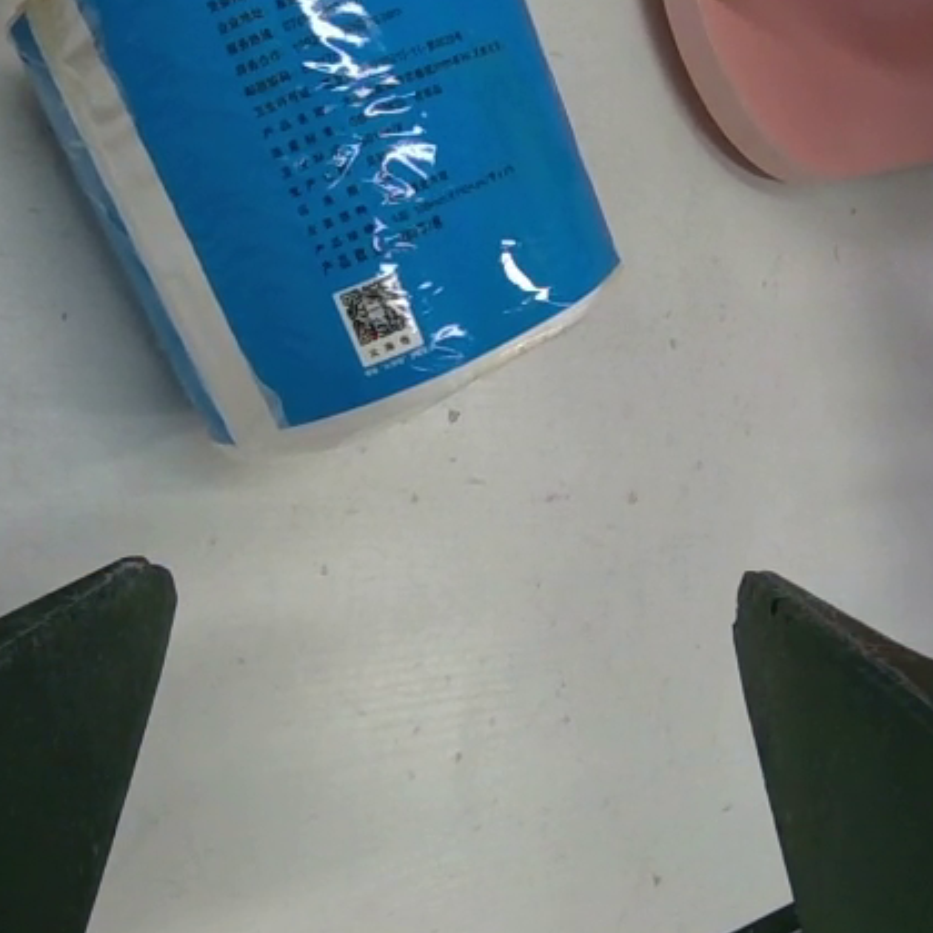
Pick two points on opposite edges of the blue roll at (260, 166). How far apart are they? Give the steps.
True size ≈ 10.0 cm
Edges: (103, 226), (547, 58)
Size in the image = √((547 - 103)² + (226 - 58)²) = 475 px
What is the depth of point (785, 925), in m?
0.448
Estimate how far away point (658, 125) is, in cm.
38.8
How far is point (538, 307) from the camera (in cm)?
19.8
